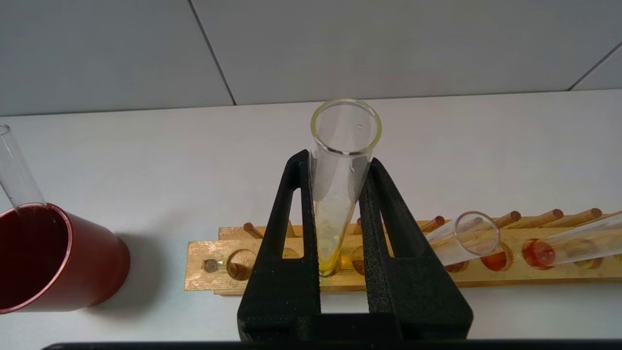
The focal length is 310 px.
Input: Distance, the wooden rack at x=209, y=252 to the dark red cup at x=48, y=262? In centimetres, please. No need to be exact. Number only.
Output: 19
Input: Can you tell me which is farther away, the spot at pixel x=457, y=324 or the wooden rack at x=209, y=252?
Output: wooden rack at x=209, y=252
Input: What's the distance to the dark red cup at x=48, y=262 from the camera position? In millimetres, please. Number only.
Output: 294
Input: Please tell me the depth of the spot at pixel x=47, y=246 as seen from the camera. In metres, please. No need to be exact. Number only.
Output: 0.29
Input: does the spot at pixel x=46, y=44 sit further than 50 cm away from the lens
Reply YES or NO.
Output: NO
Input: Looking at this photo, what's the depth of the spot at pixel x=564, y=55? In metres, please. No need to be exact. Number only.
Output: 0.32
